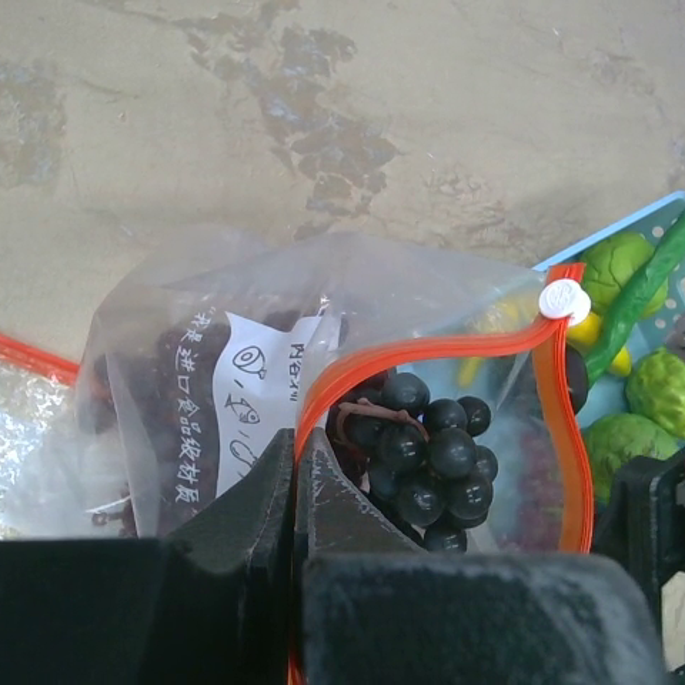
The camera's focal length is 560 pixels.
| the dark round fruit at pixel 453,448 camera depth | 8in |
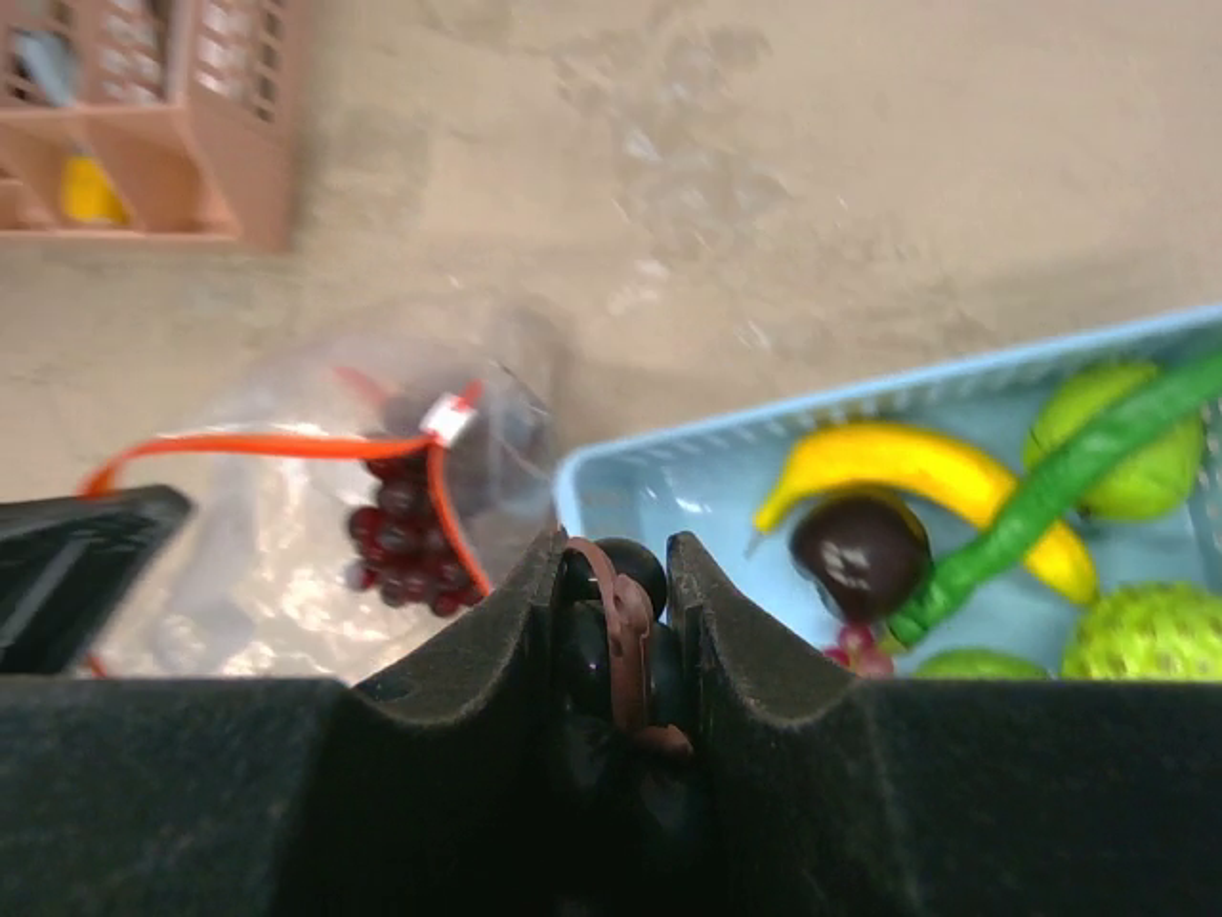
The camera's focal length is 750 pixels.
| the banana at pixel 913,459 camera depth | 14in |
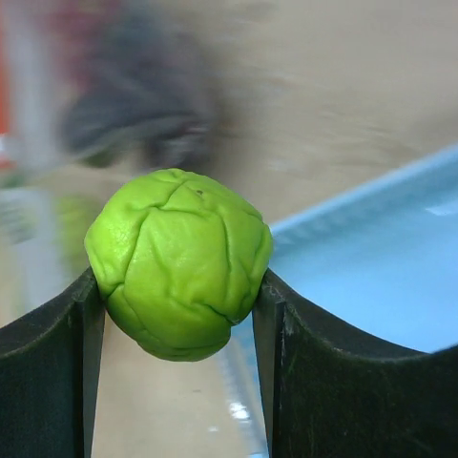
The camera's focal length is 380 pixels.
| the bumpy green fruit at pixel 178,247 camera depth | 4in |
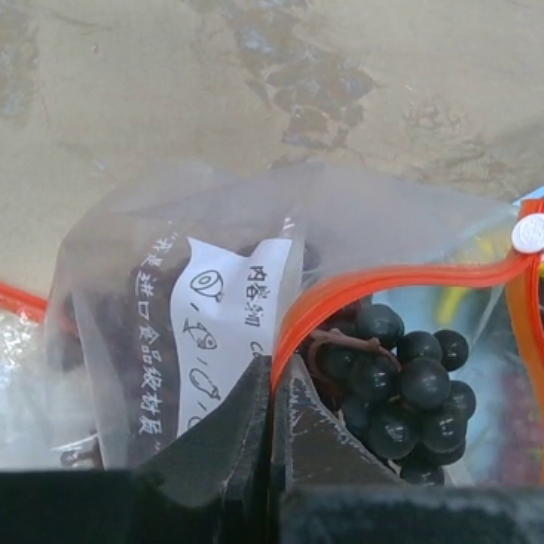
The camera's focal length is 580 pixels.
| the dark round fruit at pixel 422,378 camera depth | 8in |
